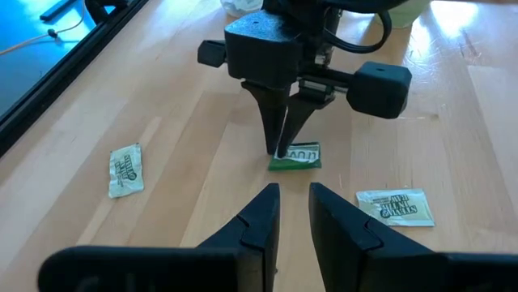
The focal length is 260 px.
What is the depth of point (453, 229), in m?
0.224
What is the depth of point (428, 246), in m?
0.218
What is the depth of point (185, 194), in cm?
25.7
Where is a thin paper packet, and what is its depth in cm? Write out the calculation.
Pixel: (398, 207)
Opposite edges: (395, 190), (395, 225)
Size in the image = 225 − 190 = 35 px
True size ≈ 3.3 cm
Depth = focal length × true size ÷ size in the image = 260 × 3.3 ÷ 35 = 24.5 cm
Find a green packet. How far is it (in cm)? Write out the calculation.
Pixel: (301, 158)
Opposite edges: (272, 158), (320, 155)
Size in the image = √((320 − 272)² + (158 − 155)²) = 48 px
True size ≈ 4.9 cm
Depth = focal length × true size ÷ size in the image = 260 × 4.9 ÷ 48 = 26.5 cm
